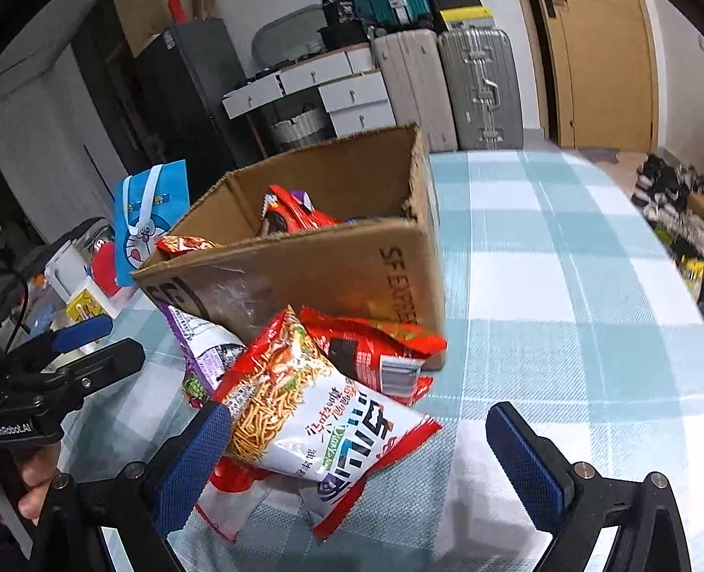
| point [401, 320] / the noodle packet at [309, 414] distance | 6.8 centimetres |
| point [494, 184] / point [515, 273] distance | 18.8 centimetres |
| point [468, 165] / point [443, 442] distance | 41.2 centimetres |
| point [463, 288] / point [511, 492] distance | 16.6 centimetres |
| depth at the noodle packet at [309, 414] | 13.3 centimetres |
